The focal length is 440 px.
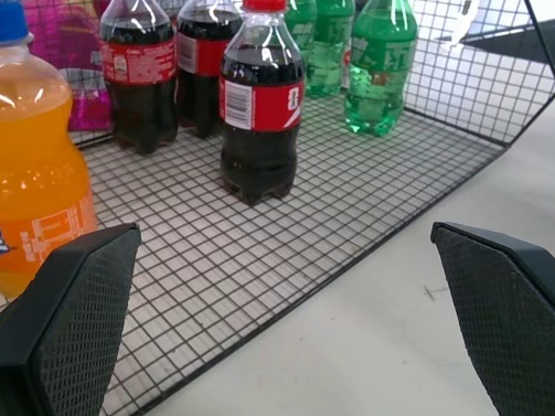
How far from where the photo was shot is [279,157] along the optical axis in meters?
0.318

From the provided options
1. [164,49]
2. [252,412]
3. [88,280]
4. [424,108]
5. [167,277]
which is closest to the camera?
[88,280]

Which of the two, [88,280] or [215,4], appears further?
[215,4]

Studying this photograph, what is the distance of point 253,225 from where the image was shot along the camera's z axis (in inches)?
12.33

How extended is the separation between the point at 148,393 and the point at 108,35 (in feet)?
0.857

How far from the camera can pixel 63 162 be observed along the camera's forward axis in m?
0.203

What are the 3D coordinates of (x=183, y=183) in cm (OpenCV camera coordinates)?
(-7.8, -2.0, 35.0)

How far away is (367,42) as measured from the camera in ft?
1.310

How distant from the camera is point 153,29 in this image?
32.5 cm

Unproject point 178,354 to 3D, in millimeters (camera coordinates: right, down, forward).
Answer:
(-51, 75, 217)

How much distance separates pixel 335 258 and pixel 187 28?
22.8 cm

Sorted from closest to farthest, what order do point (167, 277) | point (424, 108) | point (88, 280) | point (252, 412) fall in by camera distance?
1. point (88, 280)
2. point (252, 412)
3. point (167, 277)
4. point (424, 108)

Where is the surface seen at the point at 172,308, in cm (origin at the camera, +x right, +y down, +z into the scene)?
(-6.0, 5.7, 24.1)

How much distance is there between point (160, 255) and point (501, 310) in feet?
0.751

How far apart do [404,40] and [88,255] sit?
0.390m

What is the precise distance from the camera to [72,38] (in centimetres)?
41.1

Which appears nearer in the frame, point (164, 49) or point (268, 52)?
point (268, 52)

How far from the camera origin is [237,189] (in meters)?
0.346

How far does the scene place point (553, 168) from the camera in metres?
0.419

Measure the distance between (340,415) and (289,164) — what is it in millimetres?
182

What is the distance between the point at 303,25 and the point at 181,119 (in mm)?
155

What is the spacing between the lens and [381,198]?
1.174ft

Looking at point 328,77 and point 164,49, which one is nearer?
point 164,49
